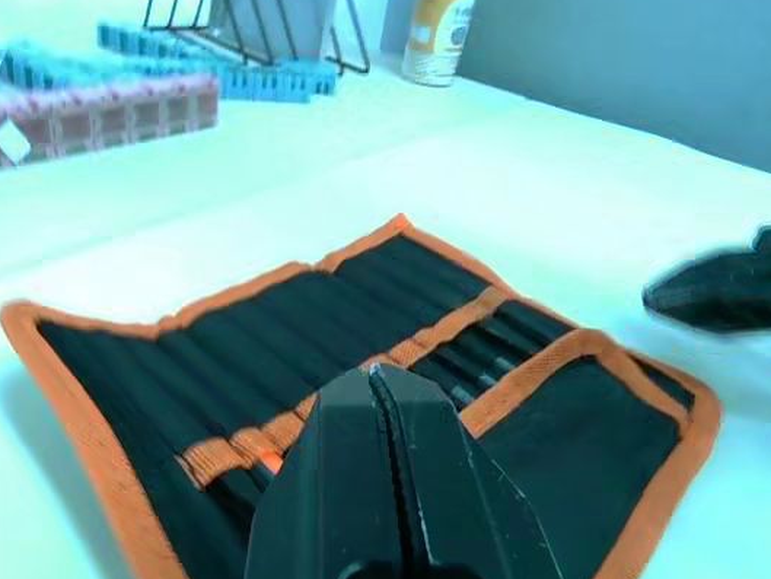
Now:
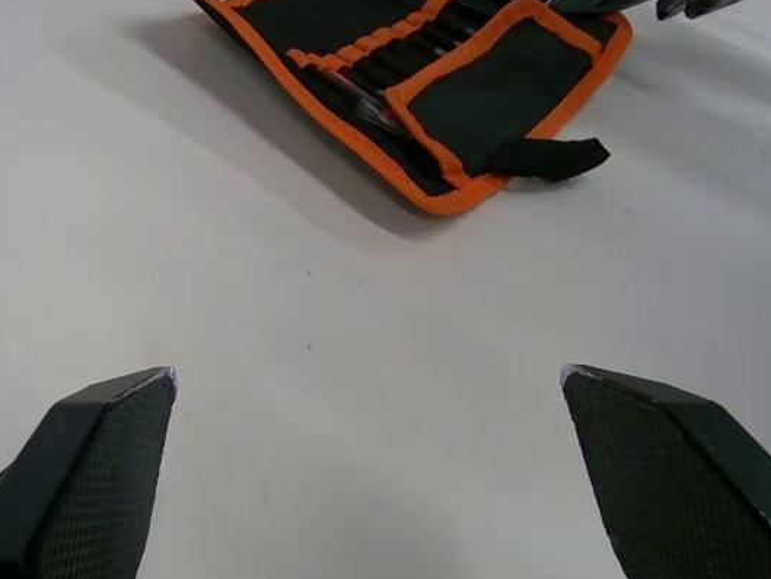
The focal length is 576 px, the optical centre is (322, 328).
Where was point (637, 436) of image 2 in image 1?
on the gripper
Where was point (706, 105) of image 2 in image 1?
out of view
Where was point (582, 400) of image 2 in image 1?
on the gripper
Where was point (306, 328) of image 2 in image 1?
out of view
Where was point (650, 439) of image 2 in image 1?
on the gripper
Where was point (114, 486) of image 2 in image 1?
on the gripper
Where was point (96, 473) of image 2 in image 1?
on the gripper
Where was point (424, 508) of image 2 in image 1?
out of view
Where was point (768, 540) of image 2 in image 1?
on the gripper
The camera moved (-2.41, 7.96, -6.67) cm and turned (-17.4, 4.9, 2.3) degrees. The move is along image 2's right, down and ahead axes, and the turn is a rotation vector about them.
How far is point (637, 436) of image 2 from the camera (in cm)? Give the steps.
Same point in image 1: it moves with the camera, so can't triangulate
Estimated depth ≈ 7.9 cm
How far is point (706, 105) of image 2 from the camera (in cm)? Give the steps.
Same point in image 1: out of view, so can't triangulate
Estimated depth ≈ 30.1 cm
